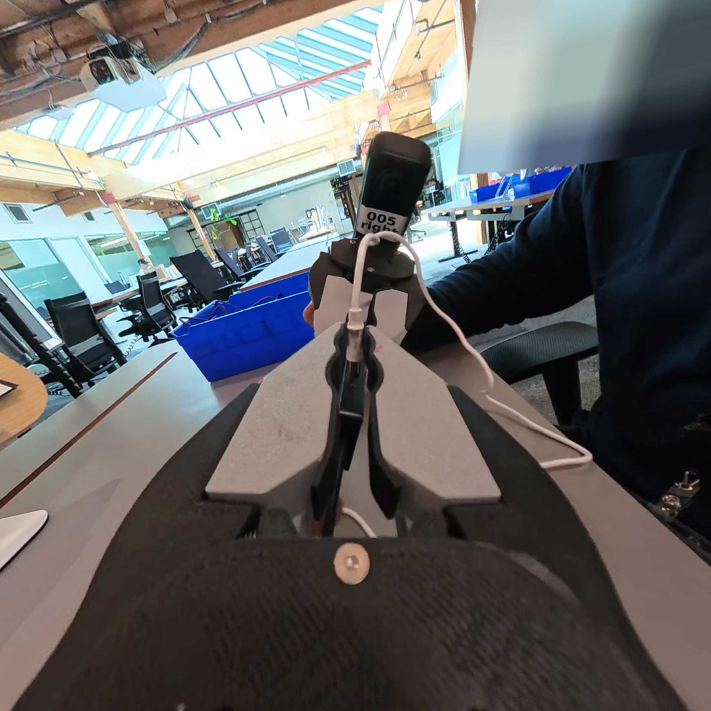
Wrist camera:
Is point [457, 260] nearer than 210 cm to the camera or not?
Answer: no
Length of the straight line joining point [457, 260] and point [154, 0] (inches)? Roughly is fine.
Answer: 166 in
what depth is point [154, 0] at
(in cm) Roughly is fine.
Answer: 304 cm
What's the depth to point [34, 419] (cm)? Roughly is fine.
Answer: 28 cm
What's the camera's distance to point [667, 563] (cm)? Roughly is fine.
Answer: 14 cm
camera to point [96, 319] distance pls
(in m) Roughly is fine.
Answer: 2.71 m
